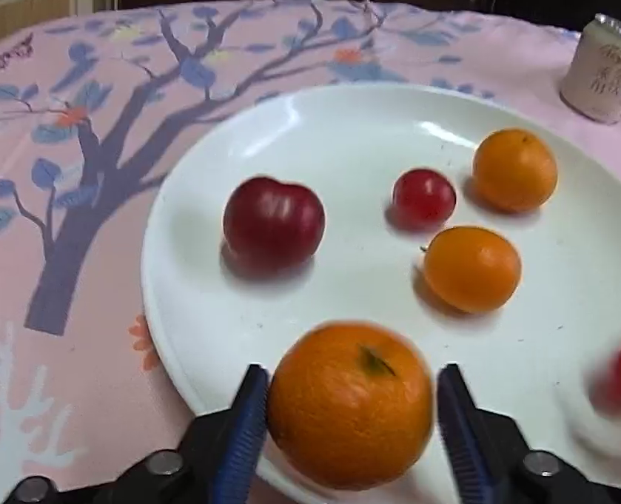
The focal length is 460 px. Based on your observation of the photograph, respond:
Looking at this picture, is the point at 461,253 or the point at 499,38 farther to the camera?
the point at 499,38

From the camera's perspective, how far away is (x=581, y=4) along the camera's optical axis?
835mm

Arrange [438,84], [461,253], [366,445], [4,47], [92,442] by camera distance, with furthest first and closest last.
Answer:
[4,47] → [438,84] → [461,253] → [92,442] → [366,445]

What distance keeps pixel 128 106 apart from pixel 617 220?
1.066 ft

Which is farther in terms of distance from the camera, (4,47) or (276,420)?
(4,47)

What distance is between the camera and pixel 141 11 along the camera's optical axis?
430 mm

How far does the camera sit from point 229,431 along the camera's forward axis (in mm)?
88

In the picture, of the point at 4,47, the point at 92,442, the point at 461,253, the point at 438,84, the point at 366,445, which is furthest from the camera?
the point at 4,47

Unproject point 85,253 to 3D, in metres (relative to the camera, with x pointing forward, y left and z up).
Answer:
(0.208, 0.113, 0.000)

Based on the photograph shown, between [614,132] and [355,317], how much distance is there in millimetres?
329

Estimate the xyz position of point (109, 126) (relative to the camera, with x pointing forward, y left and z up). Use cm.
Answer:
(27.9, 13.6, 8.4)

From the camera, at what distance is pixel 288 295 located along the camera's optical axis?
0.192 m

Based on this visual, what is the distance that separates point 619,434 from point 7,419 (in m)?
0.246

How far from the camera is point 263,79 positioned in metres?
0.333

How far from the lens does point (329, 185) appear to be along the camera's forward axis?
23.9 cm

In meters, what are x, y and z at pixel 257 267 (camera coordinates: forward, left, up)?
(0.184, 0.021, -0.006)

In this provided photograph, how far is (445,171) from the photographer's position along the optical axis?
255 mm

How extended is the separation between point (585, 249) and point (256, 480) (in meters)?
0.203

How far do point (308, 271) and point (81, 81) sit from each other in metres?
0.267

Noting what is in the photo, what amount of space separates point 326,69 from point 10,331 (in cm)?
29.3

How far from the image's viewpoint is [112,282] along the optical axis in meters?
0.198

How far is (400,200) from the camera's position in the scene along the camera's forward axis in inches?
8.37

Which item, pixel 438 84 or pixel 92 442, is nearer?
pixel 92 442
